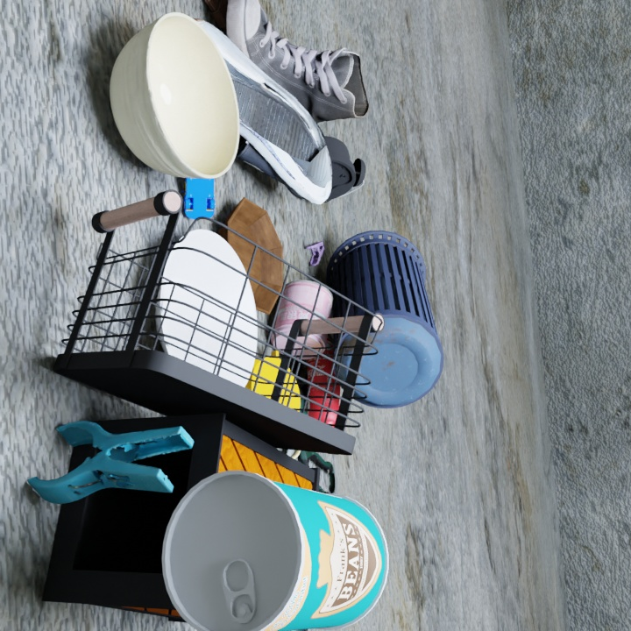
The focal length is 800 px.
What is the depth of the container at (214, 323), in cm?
65.8
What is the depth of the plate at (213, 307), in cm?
80.0
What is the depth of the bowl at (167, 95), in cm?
75.3
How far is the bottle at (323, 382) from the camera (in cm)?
101.6
